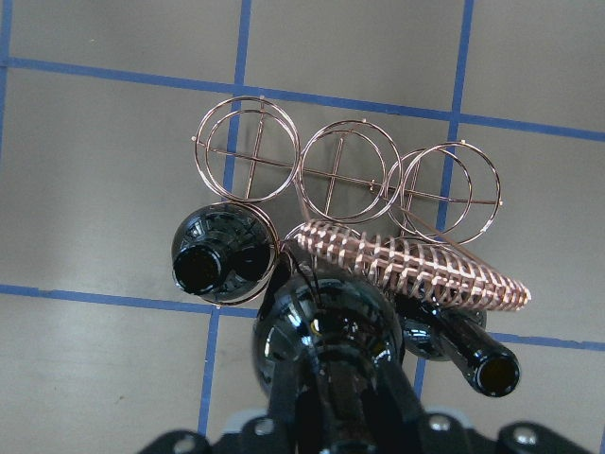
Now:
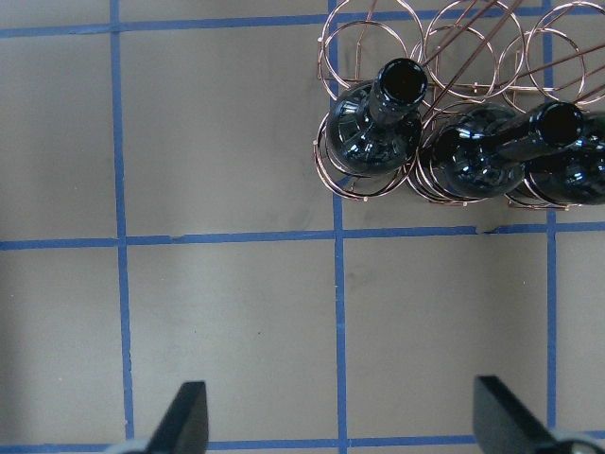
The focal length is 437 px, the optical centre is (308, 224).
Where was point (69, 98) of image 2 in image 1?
out of view
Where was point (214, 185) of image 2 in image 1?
[91, 243]
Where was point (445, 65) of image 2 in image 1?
[346, 159]
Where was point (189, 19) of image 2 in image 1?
[86, 65]
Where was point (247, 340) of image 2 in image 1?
[107, 404]
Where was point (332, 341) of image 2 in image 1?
[195, 414]
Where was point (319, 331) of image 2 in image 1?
[182, 403]
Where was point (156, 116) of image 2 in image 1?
[38, 163]
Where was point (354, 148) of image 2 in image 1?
hidden
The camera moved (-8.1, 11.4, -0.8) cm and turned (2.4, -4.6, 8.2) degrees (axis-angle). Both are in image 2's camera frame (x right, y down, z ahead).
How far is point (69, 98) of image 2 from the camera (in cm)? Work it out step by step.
Match in image 1: out of view, so can't triangulate
Depth by eye ≈ 48.9 cm
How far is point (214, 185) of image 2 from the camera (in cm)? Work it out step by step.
Match in image 1: (91, 243)
Lens distortion: small
Corrected for the turn = (91, 243) rotated by (-2.4, 4.6, -8.2) degrees = (138, 288)
Shift in y = 288 - 185 = 103 px
Pixels from centre = 288 - 224 = 64 px
Depth = (focal length × move down - pixels from centre × move ahead) / shift = (437 × 11.4 - 64 × (-0.8)) / 103 = (4981.8 - (-51.2)) / 103 = 5033 / 103 = 48.9 cm
